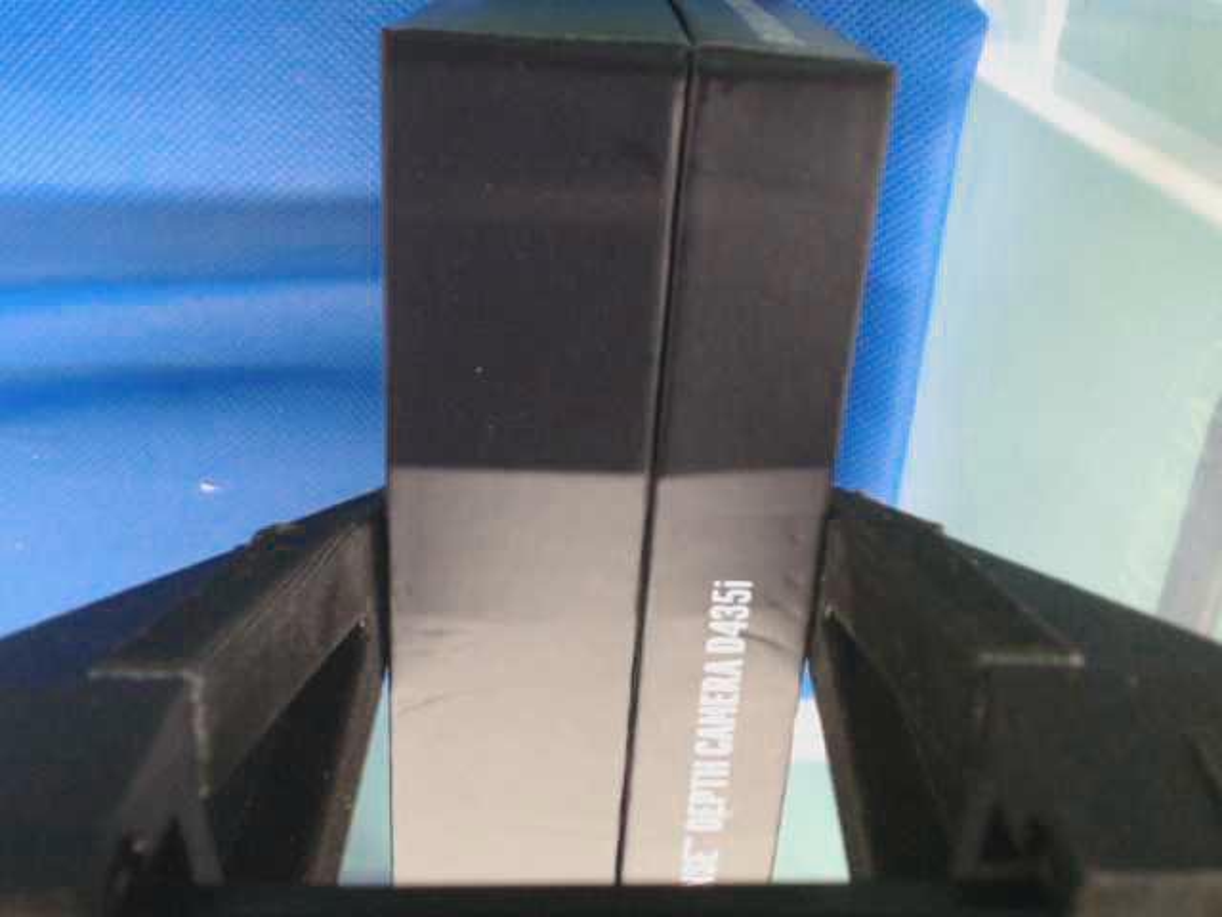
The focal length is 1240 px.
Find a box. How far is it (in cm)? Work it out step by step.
Pixel: (632, 459)
Opposite edges: (388, 442), (837, 442)
Span in the image = 837 − 388 = 449 px
True span ≈ 5.1 cm
Distance = focal length × true span ÷ span in the image = 1240 × 5.1 ÷ 449 = 14.1 cm
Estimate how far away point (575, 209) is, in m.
0.127
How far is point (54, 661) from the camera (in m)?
0.096
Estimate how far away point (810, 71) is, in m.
0.121
